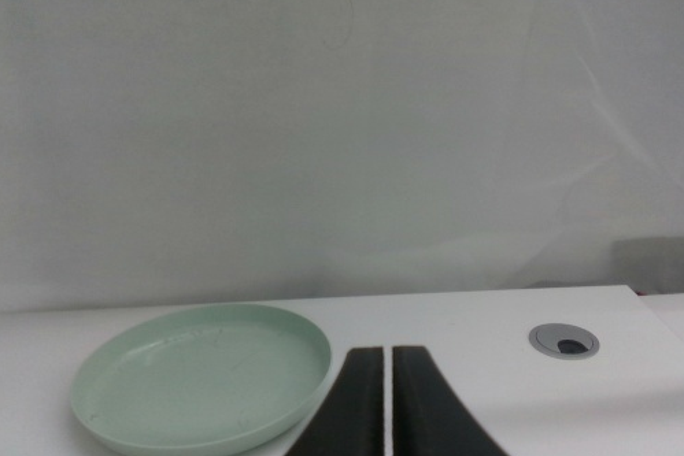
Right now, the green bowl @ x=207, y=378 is 38 cm from the gripper tips.
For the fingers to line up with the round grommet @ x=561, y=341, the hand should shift 16 cm right.
